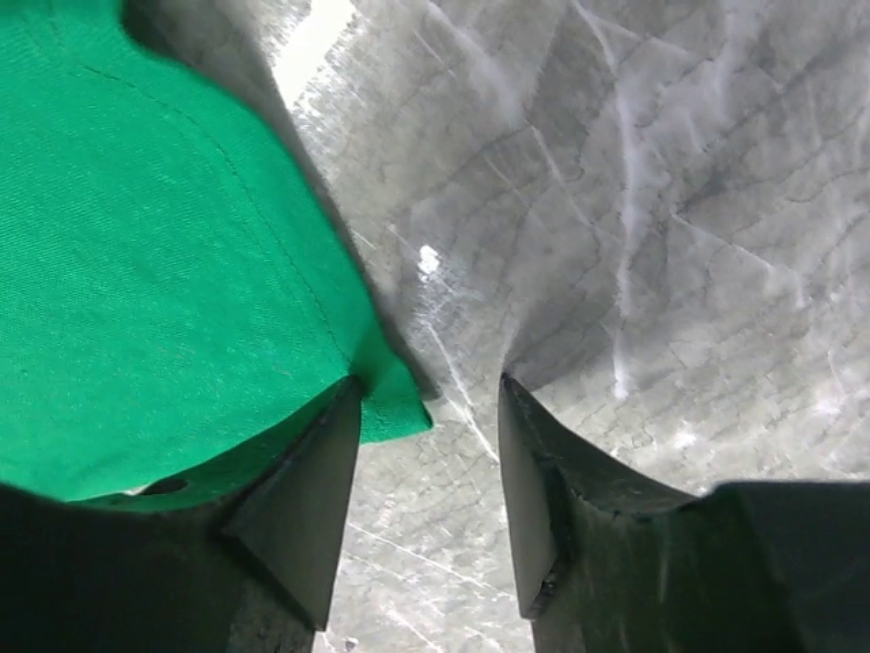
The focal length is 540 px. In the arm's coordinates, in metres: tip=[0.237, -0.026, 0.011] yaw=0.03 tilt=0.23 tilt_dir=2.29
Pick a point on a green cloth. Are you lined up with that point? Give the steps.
Green cloth: pixel (185, 302)
Spot straight below the gripper: (429, 381)
Offset right in the picture ≈ -0.064 m
Offset up in the picture ≈ 0.024 m
Picture right, in the arm's axes = (cos(yaw), sin(yaw)) = (cos(0.03), sin(0.03)) = (1.000, 0.030)
Picture up, in the arm's axes = (-sin(yaw), cos(yaw)) = (-0.030, 1.000)
Move = offset right * picture right + offset up * picture up = -0.064 * (1.000, 0.030) + 0.024 * (-0.030, 1.000) = (-0.065, 0.022) m
Target = tip + move = (0.237, -0.026) + (-0.065, 0.022) = (0.172, -0.004) m
Length of the move = sqrt((-0.065)^2 + 0.022^2) = 0.069 m
Lined up (within 0.02 m)? 0.069 >= 0.02, so no
